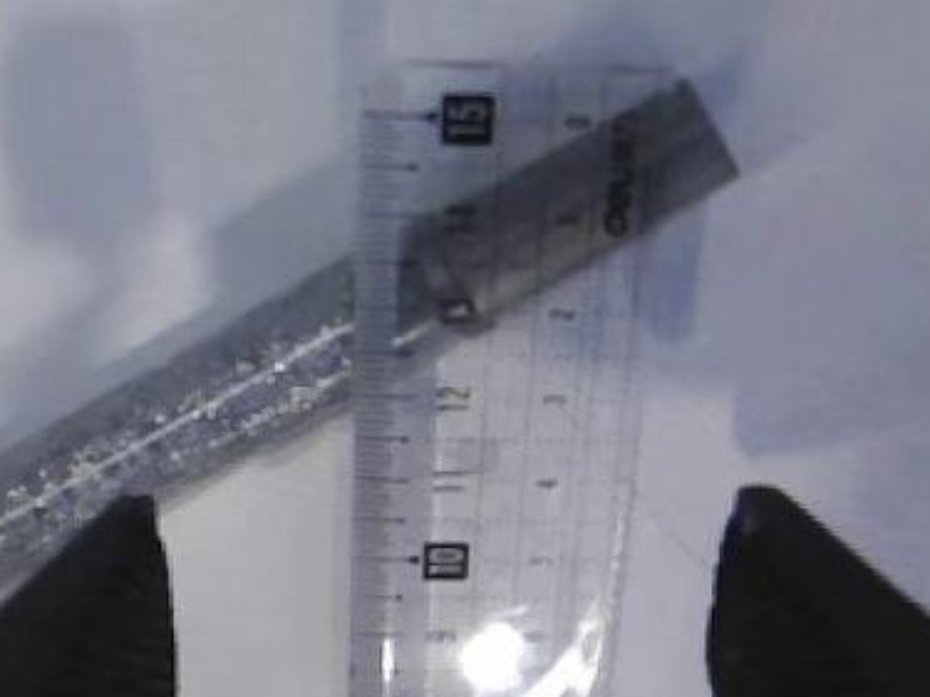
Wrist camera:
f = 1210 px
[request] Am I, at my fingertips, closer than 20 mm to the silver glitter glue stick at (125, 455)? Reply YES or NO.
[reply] NO.
